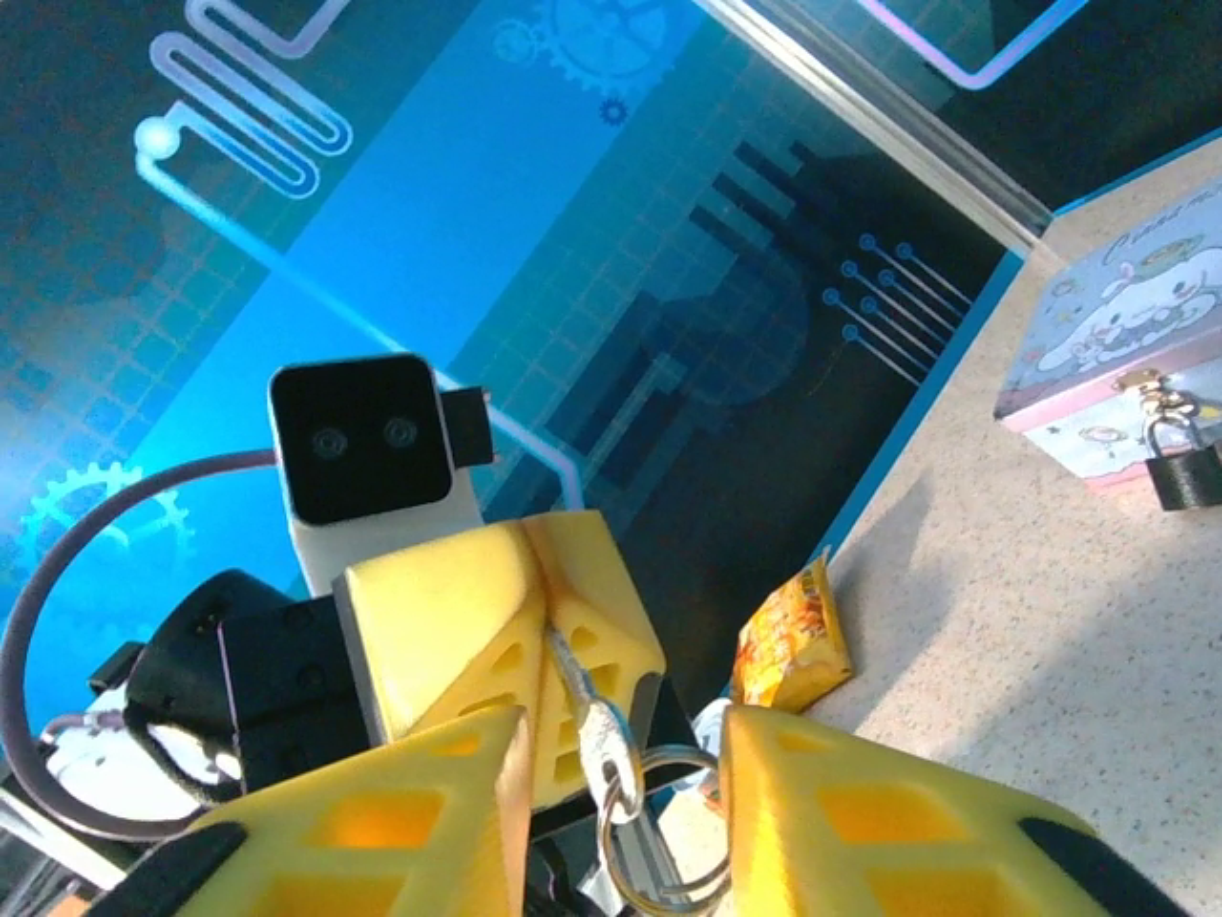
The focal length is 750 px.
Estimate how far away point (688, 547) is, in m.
0.76
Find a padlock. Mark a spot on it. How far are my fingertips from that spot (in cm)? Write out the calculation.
Where the fingertips would meet: pixel (624, 744), depth ≈ 9.3 cm
Padlock: pixel (1186, 476), depth ≈ 36.0 cm
Forward = object depth - fingertip depth = 36.0 - 9.3 = 26.7 cm
Right of the fingertips ≈ 27.7 cm
Down from the fingertips ≈ -3.0 cm
Straight-line distance = √(forward² + right² + down²) = √(26.7² + 27.7² + (-3.0)²) = 38.6 cm
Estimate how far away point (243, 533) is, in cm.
70.5
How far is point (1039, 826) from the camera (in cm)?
6.2
